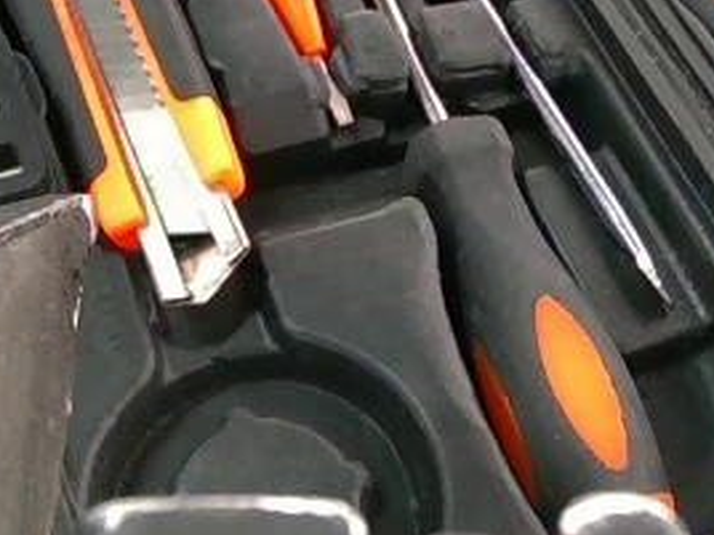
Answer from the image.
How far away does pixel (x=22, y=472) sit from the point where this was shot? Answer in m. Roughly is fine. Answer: Close to 0.08 m.
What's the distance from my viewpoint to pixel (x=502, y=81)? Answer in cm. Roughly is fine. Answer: It's roughly 24 cm from the lens.
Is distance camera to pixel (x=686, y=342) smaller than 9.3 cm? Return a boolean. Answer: False
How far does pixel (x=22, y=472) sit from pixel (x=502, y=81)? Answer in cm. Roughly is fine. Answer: I get 18 cm.
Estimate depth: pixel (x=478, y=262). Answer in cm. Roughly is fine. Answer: About 20 cm.
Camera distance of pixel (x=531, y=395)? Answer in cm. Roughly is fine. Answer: Roughly 19 cm from the viewpoint.
